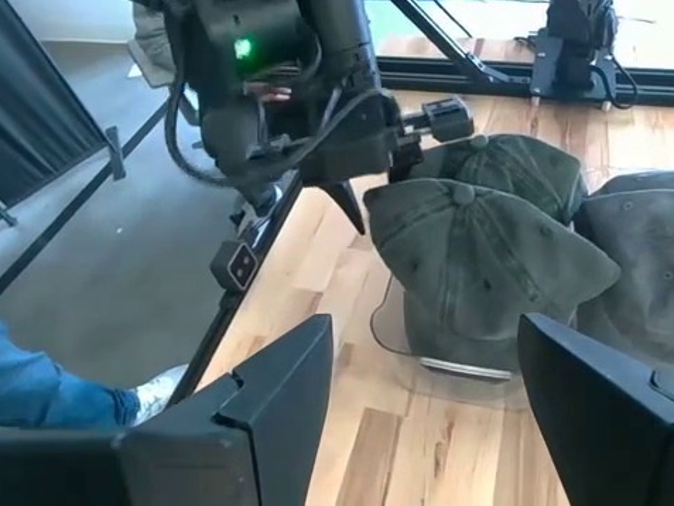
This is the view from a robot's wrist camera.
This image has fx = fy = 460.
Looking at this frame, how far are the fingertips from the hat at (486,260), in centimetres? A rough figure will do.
22 centimetres
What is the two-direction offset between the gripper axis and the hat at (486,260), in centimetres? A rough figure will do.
right: 6 centimetres, down: 6 centimetres
